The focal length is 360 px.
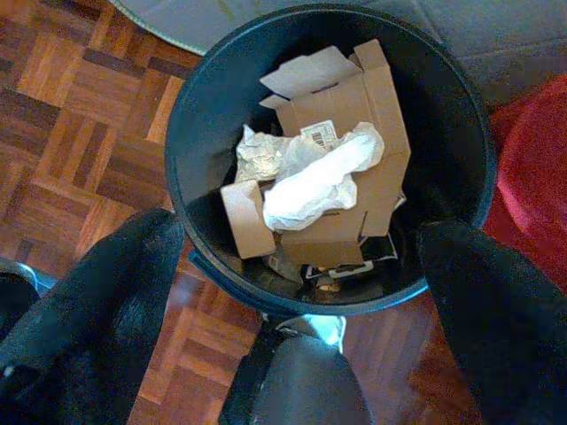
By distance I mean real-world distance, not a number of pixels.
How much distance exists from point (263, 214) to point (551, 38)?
0.314m

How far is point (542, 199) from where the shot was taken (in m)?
0.296

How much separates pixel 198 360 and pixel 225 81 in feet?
1.577

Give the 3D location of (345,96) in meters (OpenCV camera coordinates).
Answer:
(0.073, -0.132, 0.416)

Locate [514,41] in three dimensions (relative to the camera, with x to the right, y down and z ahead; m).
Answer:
(0.216, -0.157, 0.331)

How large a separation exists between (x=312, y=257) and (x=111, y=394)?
362mm

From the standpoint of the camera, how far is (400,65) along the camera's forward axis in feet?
1.239

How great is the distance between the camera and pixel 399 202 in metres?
0.402

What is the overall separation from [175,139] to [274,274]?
0.182 metres

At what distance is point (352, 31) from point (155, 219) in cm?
34.8

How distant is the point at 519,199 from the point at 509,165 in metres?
0.032

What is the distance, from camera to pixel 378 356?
611mm

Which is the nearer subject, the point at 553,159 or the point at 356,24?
the point at 553,159

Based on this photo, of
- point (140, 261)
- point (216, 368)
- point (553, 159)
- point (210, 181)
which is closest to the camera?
point (140, 261)

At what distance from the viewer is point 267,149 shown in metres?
0.464

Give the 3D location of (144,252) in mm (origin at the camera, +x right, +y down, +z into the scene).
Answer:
(-30, 9, 76)

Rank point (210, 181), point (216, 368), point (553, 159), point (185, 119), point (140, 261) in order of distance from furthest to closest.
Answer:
point (216, 368)
point (210, 181)
point (185, 119)
point (553, 159)
point (140, 261)

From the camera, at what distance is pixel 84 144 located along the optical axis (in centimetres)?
68.6

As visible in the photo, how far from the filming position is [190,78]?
13.20 inches

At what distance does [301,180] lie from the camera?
0.380m

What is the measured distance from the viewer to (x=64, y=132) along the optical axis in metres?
0.691

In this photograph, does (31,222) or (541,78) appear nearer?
(541,78)

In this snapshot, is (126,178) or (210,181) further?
(126,178)
